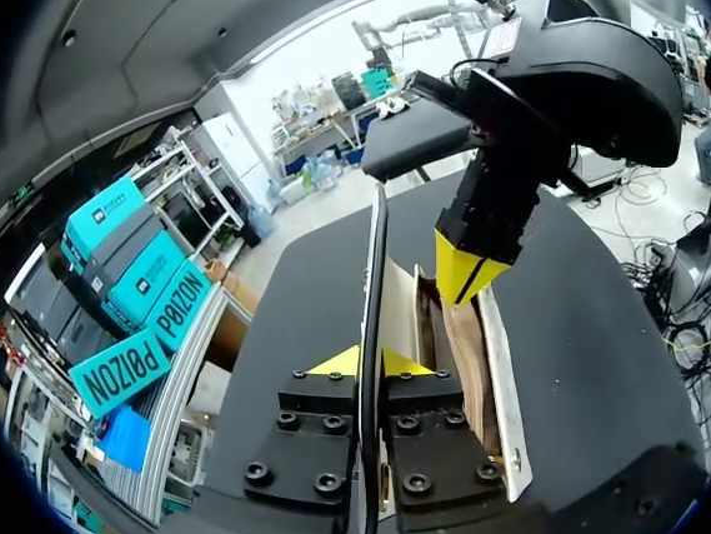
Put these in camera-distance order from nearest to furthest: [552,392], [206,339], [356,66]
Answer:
[552,392]
[206,339]
[356,66]

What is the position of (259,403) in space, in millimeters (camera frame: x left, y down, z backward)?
(167, 234, -390)

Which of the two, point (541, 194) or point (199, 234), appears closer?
point (541, 194)

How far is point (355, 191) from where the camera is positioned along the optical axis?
3.160m

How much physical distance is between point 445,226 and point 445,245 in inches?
0.40

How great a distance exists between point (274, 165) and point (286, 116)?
1047 mm

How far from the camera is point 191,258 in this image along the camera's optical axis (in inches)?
102.11

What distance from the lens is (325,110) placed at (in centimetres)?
425.9

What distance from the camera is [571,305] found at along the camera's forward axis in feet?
0.797

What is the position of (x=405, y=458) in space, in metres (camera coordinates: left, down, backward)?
(-0.012, 0.051, -0.056)

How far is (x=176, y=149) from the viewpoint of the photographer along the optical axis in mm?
2623

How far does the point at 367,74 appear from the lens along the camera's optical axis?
354.0cm

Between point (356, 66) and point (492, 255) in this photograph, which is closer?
point (492, 255)

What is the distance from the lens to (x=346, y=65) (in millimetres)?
3733

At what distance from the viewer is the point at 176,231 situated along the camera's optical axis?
2.437 m

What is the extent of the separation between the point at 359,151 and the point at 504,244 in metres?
4.254

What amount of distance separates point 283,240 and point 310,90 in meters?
3.042

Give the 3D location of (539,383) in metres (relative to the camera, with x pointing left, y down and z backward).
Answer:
(-0.192, 0.127, -0.211)

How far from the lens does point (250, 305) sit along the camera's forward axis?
1.109m

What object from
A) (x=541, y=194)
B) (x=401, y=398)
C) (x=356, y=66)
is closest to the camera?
(x=401, y=398)

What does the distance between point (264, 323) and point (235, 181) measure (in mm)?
3690

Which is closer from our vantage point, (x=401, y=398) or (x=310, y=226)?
(x=401, y=398)

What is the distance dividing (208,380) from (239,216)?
3.030 meters
